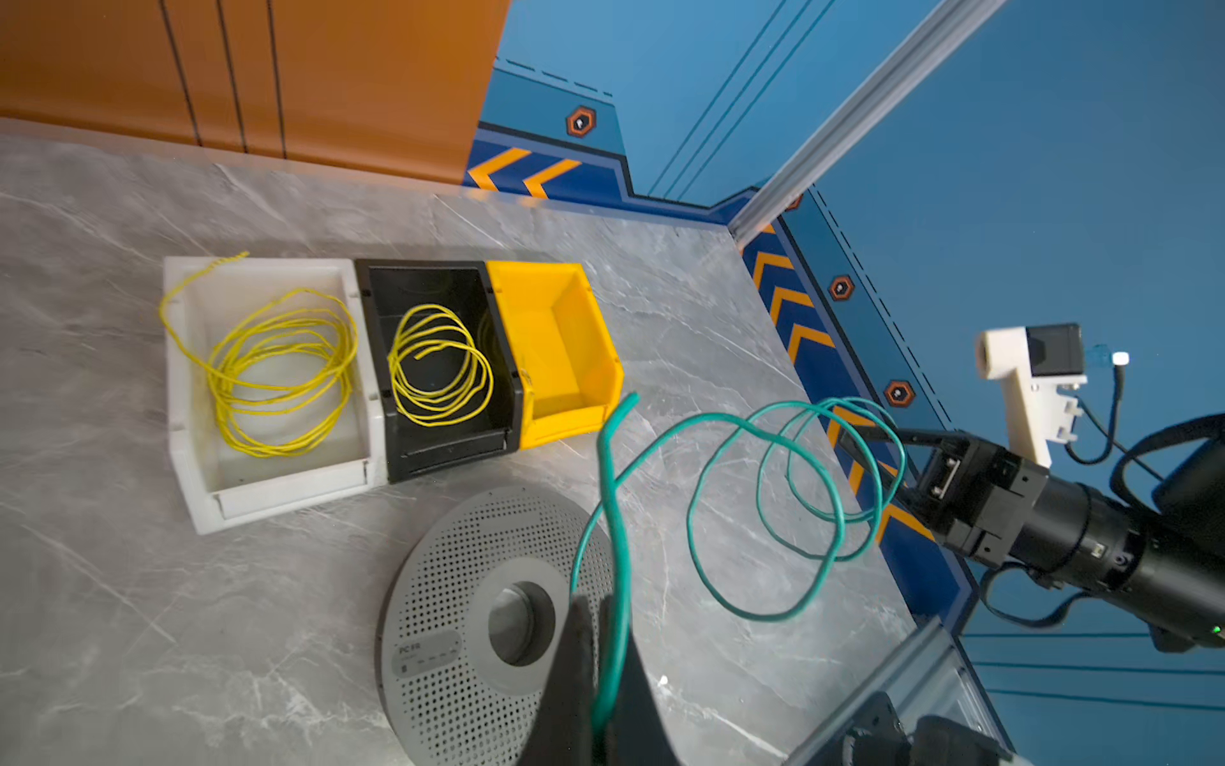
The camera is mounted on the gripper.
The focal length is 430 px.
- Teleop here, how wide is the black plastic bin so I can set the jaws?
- Around 0.116 metres, I'd say.
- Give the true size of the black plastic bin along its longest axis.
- It's about 0.182 metres long.
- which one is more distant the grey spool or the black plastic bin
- the black plastic bin
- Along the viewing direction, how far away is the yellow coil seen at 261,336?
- Roughly 0.381 metres.
